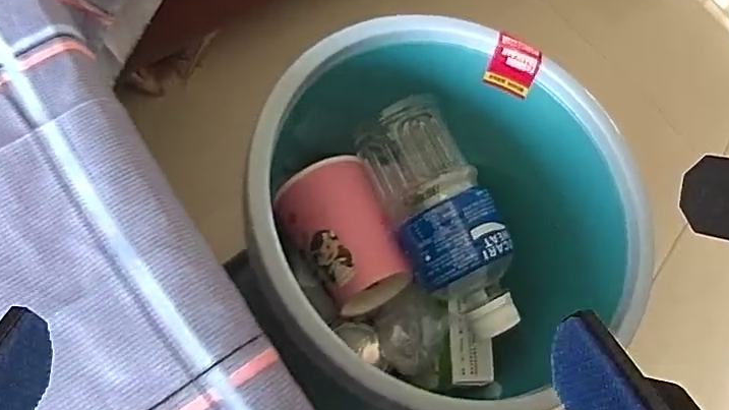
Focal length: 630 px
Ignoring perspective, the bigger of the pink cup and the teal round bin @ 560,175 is the teal round bin.
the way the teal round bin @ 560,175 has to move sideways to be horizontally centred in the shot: left.
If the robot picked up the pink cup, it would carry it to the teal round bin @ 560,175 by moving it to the right in the frame.
